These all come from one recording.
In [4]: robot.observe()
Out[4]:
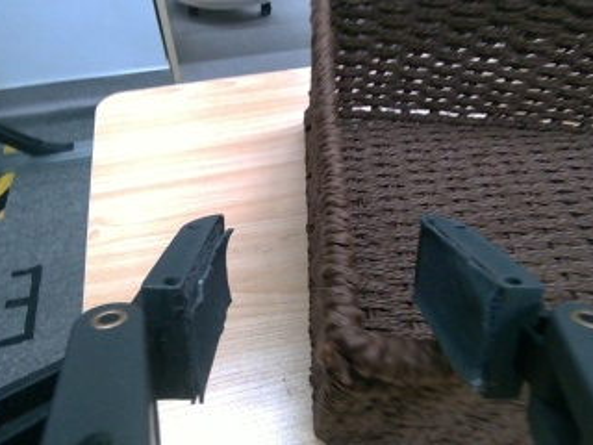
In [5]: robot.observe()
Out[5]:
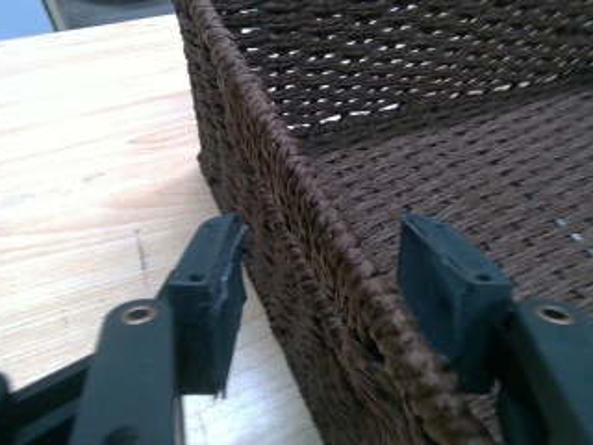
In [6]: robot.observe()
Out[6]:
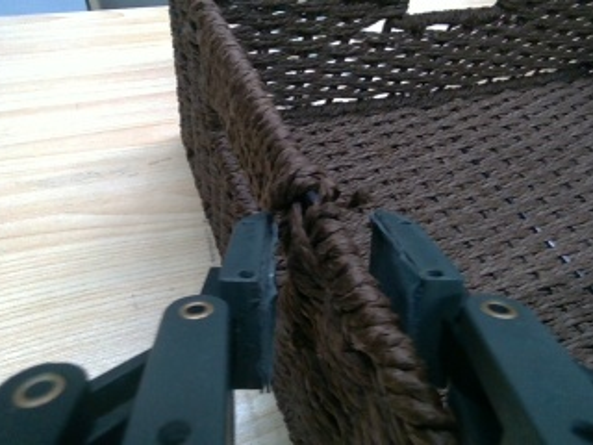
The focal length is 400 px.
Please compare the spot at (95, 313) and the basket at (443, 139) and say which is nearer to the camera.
spot at (95, 313)
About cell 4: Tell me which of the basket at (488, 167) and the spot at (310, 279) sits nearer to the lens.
spot at (310, 279)
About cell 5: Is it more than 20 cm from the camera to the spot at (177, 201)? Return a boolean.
True
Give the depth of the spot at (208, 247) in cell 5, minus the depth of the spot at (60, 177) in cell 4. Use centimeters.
-103.7
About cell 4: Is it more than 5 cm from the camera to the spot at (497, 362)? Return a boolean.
True
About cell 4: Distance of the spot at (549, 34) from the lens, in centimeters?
28.6
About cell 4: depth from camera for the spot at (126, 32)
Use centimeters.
125.2
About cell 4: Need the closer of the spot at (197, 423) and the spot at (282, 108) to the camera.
spot at (197, 423)
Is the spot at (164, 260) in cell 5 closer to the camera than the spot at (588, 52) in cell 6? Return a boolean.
True
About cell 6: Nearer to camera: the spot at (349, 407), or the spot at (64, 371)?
spot at (64, 371)
